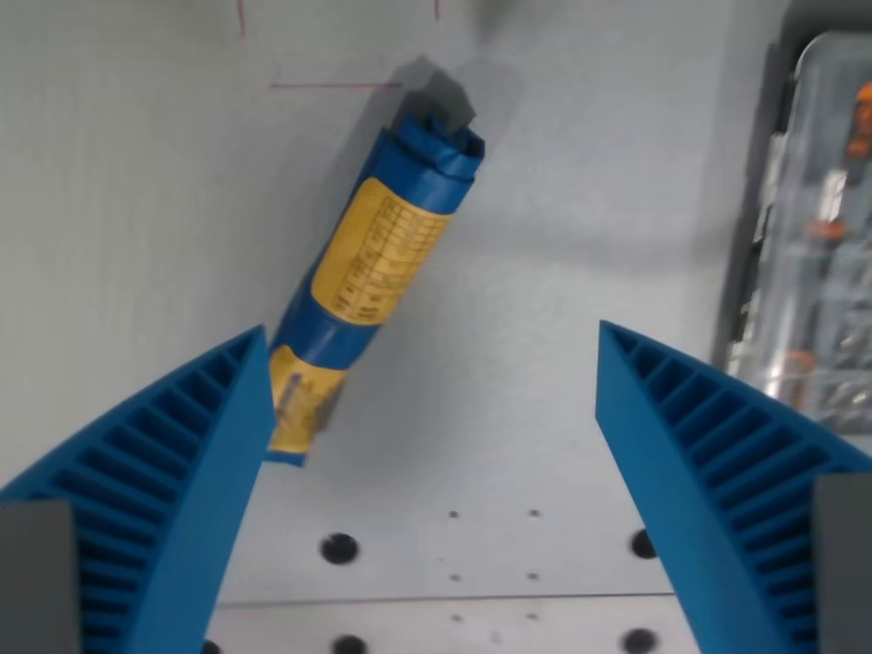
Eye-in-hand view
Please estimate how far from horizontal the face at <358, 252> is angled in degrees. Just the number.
29

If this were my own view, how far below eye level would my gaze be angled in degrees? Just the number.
63

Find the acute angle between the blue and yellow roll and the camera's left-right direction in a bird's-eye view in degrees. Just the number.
61

